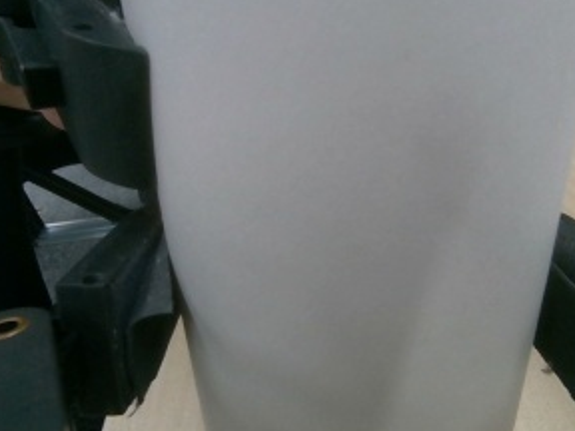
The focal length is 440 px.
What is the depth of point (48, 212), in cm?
129.2
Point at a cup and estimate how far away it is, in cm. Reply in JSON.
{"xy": [368, 196], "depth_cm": 5.0}
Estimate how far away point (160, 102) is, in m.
0.065
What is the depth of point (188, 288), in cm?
6.7
